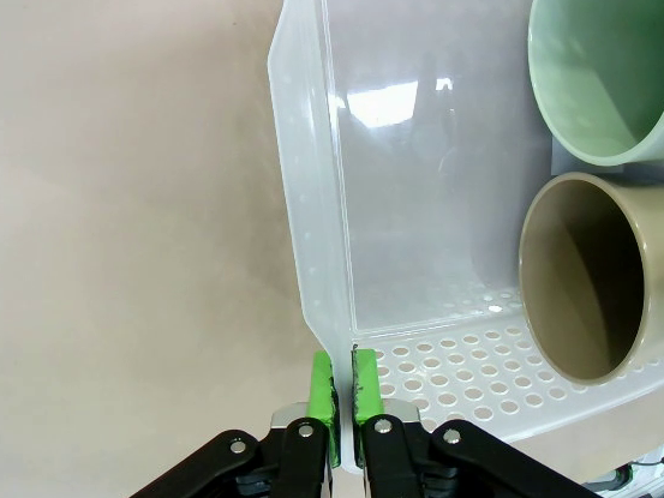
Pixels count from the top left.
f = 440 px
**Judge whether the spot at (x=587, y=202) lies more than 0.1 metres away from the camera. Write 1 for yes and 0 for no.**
1

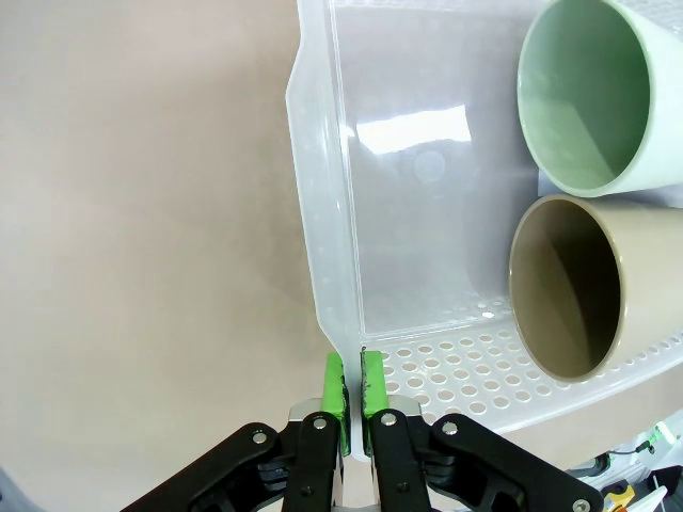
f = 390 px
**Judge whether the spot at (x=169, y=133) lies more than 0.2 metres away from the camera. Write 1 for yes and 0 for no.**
0

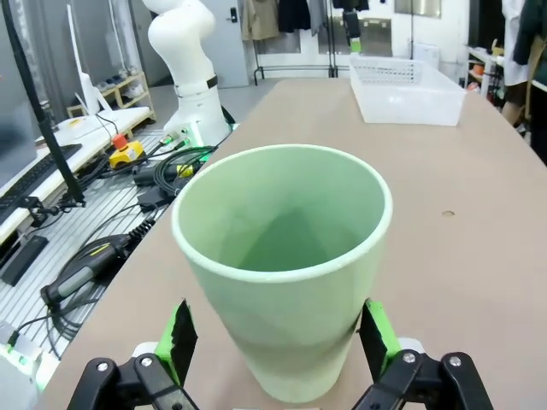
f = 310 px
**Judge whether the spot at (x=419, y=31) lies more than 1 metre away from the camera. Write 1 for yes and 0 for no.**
1

